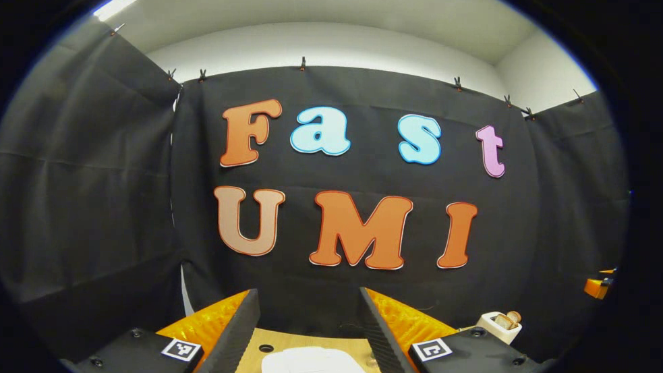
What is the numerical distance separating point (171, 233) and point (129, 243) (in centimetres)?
26.3

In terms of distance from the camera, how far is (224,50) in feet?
2.764

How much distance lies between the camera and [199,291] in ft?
2.486

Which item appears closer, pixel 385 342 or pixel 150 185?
pixel 385 342

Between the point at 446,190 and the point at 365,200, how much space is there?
336mm

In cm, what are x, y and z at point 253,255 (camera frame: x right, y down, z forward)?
(-29.6, 29.9, 74.6)

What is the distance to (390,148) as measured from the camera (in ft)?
2.518

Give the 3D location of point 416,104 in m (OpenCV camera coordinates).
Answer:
(0.361, -0.391, 0.792)

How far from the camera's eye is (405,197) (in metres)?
0.747

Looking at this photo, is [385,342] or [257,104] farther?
[257,104]

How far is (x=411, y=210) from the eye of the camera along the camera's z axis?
741 millimetres

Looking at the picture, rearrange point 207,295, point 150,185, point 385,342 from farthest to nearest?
point 207,295, point 150,185, point 385,342

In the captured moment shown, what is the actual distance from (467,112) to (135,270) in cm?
152.1

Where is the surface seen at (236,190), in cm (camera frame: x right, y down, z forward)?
(-36.0, 1.3, 76.1)

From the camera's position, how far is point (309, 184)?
0.755 meters

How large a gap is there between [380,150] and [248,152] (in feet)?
1.627

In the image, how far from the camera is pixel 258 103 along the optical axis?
80.0 cm

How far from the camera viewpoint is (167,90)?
0.701 meters

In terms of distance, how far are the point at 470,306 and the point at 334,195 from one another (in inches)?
34.48

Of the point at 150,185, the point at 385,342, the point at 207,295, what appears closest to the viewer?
the point at 385,342

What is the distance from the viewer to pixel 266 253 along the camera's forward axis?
0.744m

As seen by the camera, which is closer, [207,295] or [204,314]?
[204,314]

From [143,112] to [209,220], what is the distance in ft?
1.997
